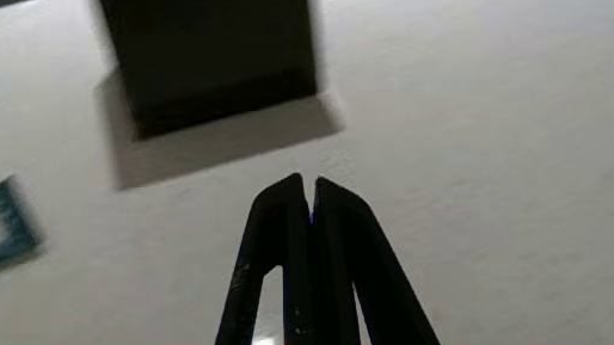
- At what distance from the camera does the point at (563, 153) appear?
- It's about 44 centimeters away.
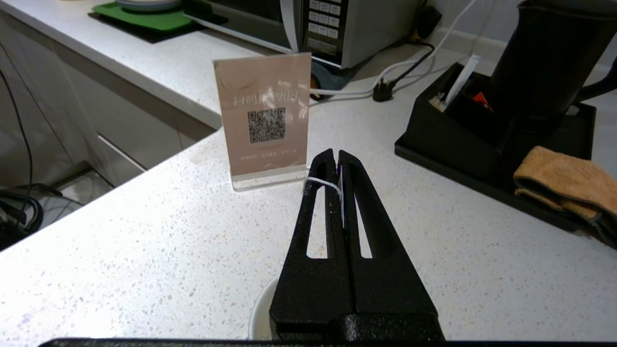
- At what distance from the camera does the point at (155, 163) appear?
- It's about 90 centimeters away.
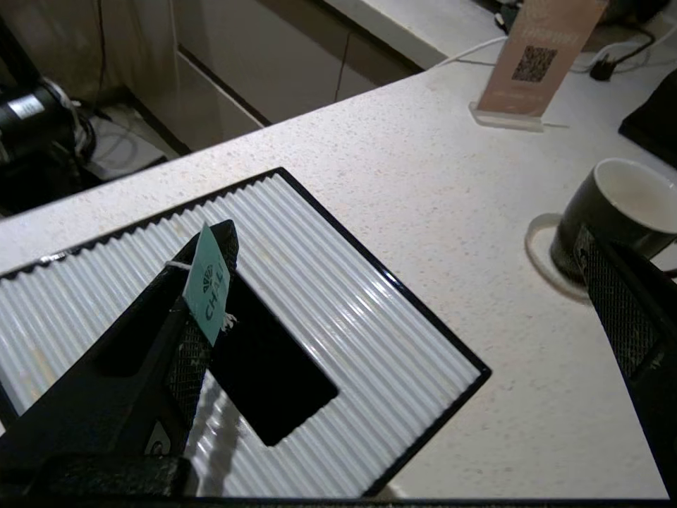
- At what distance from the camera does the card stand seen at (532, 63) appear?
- It's about 53 centimeters away.
